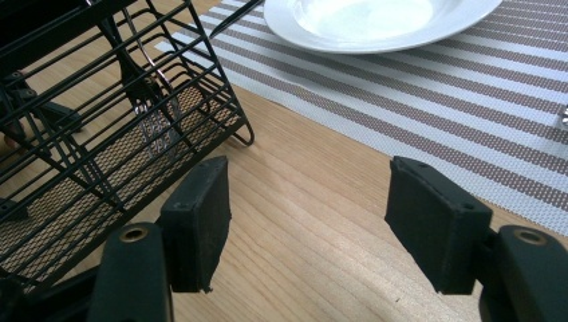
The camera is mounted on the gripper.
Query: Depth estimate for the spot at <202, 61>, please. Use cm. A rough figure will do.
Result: About 32cm
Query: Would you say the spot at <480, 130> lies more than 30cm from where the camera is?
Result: No
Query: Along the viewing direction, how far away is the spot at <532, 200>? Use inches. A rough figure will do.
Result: About 6in
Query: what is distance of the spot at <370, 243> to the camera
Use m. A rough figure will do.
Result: About 0.16m
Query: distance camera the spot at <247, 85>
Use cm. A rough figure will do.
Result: About 27cm
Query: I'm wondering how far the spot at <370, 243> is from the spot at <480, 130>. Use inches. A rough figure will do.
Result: About 4in
